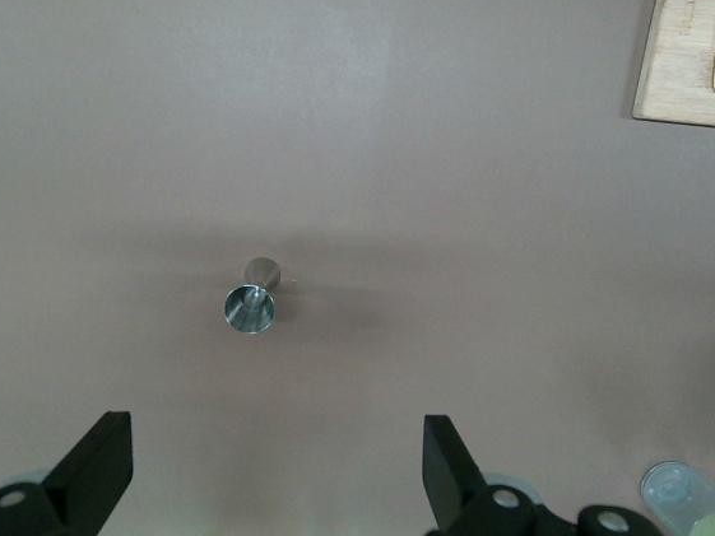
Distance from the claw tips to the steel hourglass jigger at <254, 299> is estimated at 305 millimetres.
